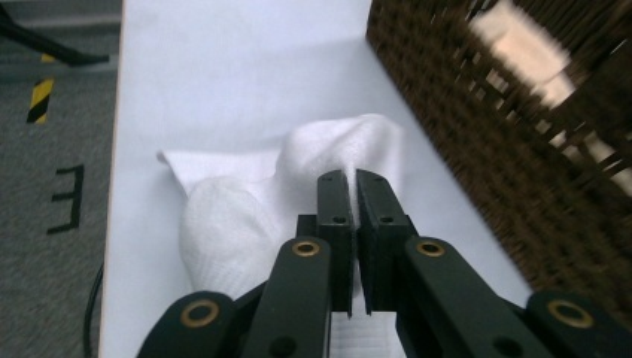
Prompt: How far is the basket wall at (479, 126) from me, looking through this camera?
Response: About 17.8 cm from the camera.

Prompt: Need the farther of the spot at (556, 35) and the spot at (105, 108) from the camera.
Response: The spot at (105, 108), it's more distant.

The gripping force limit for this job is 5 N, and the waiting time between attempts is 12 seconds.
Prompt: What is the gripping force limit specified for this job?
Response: The gripping force limit specified for this job is 5 N.

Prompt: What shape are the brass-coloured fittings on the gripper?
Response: The brass-coloured fittings are round and ring-shaped.

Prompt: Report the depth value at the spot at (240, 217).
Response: The camera is 15.9 cm from the spot at (240, 217).

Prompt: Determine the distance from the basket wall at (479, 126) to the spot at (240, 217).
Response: 13.7 cm or so.

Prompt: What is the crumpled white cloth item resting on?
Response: The crumpled white cloth item is resting on a pale, flat tabletop.

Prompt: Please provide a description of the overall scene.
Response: A black two-fingered gripper is positioned over a crumpled white cloth item on a pale tabletop. A dark brown woven basket stands on the right, with some light-coloured material visible in it. To the left of the table is a grey floor bearing black tape marks and a piece of black-and-yellow striped tape.

